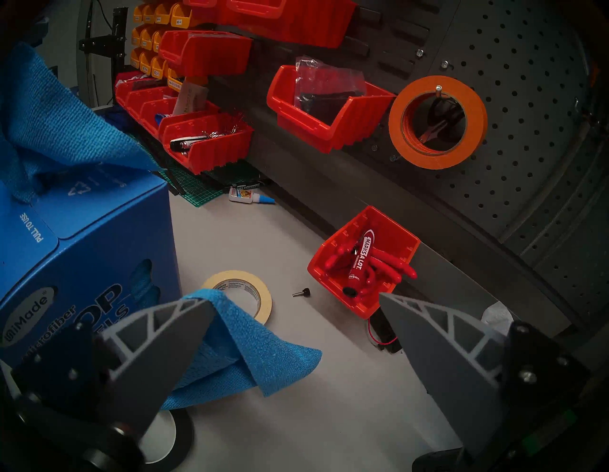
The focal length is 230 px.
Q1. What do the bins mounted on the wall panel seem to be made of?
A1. They seem to be made of plastic.

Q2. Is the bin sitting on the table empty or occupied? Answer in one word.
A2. Occupied

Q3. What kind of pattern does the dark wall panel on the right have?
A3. It is covered in rows of small round holes.

Q4. What distance is the beige tape roll at column 236, row 292 from the camera at?
A4. It's 0.385 m away.

Q5. Farther one, point column 505, row 89 or point column 93, row 216?
A5. Point column 505, row 89 is farther.

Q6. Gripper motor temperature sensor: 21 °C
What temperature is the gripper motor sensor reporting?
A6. The gripper motor sensor is reporting 21 °C.

